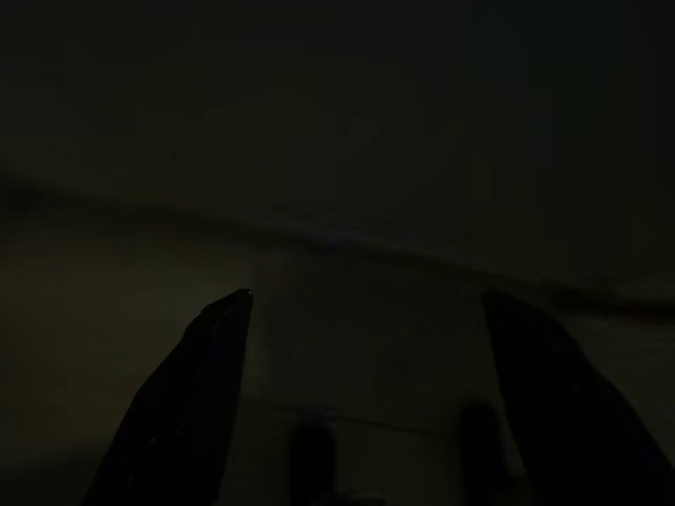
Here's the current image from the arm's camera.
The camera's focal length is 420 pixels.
Depth to pixel (226, 306), please. Report lengths in m.
0.101 m.
Tell me the distance from the camera to pixel (231, 314). Report lengths in m.
0.098 m.
Taking depth into account, what's the distance between pixel (226, 306) and pixel (231, 314) in m?
0.004 m.
